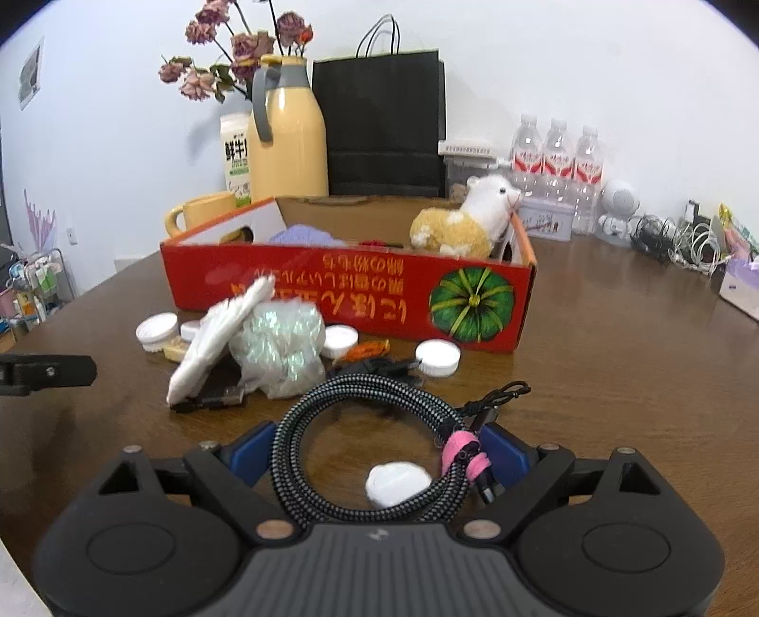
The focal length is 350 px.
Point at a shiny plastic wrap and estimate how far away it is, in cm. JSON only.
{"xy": [275, 348], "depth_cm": 19.4}
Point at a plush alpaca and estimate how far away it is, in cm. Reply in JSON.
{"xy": [470, 230], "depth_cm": 34.5}
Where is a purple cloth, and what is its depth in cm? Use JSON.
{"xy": [299, 234], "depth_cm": 38.7}
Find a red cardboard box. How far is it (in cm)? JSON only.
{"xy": [388, 292], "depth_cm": 24.9}
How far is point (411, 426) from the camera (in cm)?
19.4
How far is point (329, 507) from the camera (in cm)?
11.7
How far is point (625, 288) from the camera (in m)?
0.379
